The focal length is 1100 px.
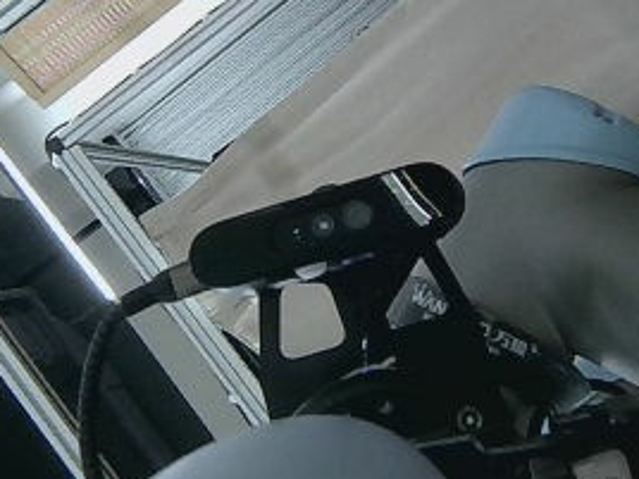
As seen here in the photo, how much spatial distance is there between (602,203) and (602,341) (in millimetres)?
59

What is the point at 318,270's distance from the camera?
386 mm

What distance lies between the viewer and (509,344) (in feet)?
1.40

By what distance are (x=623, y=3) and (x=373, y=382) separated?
1.46m

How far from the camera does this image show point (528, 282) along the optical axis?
46.9 centimetres

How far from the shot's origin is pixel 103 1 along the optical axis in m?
1.74

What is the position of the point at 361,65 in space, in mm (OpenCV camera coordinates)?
(67, -283, 1775)

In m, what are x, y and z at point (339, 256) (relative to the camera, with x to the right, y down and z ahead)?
(0.007, 0.006, 0.381)

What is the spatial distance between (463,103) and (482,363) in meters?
1.40

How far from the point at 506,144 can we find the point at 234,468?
0.32 meters

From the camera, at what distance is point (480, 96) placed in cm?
175.6

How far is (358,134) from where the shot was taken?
179.3 cm

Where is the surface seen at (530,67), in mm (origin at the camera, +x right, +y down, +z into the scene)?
(340, -276, 1740)

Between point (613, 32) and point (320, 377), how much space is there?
4.773 feet

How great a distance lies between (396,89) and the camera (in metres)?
1.77

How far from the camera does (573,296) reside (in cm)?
46.1

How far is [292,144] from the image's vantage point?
1817 millimetres
